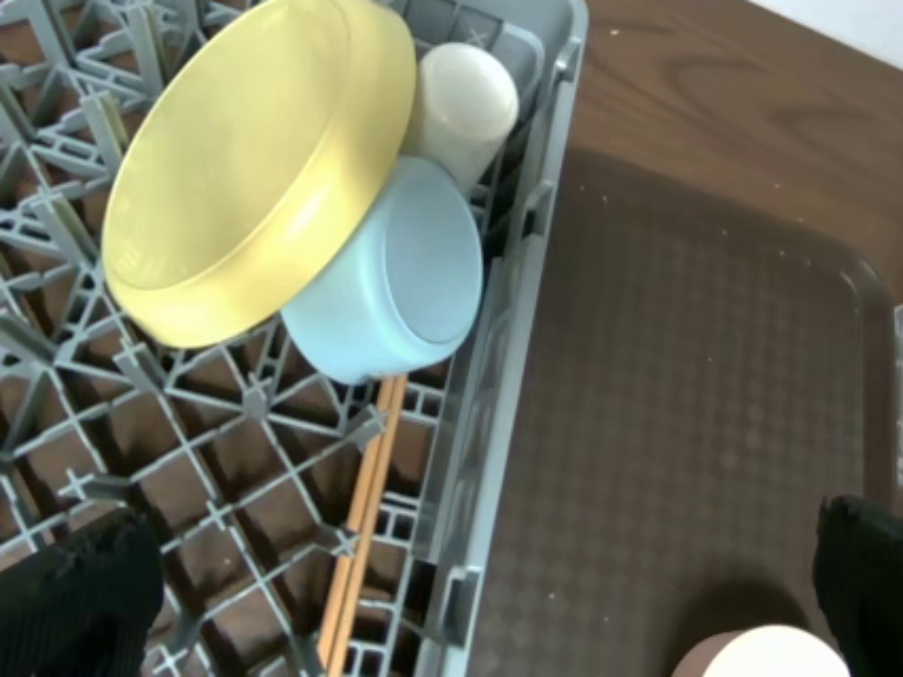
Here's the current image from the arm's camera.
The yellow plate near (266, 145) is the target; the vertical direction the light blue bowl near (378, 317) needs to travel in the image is up.
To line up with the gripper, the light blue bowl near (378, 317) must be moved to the right in this image.
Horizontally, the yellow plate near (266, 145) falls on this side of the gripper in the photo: left
